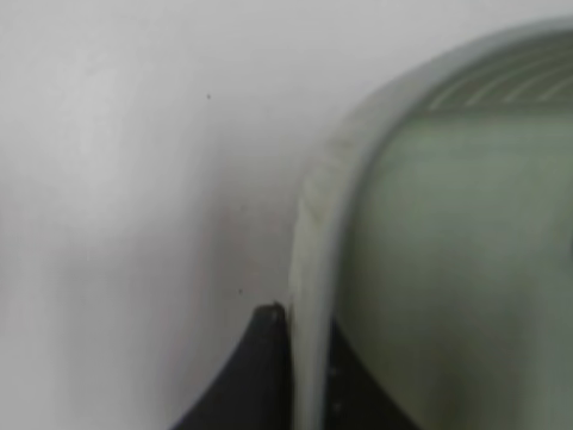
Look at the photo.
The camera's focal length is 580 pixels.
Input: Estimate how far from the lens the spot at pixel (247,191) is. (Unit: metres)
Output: Around 0.21 m.
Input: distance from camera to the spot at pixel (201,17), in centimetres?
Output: Around 21 cm.
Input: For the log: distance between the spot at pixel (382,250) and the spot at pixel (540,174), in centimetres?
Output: Around 6 cm.
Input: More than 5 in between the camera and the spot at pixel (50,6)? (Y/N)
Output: Y.
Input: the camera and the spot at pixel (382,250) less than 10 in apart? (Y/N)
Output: Y.
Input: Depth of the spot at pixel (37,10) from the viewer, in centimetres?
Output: Around 20 cm.
